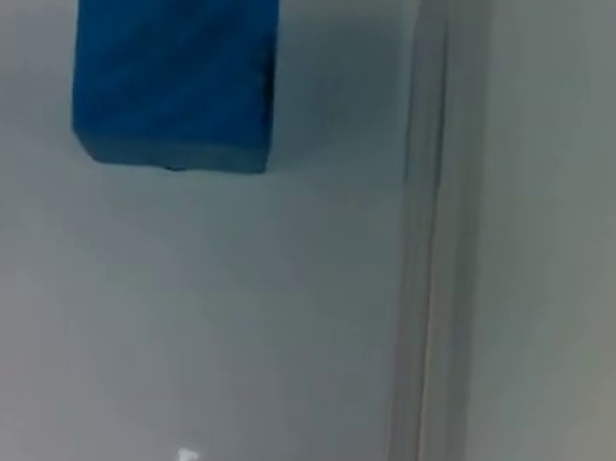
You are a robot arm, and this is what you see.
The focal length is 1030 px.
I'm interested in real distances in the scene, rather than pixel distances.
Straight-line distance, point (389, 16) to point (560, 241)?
91mm.
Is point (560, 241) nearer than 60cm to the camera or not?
Yes.
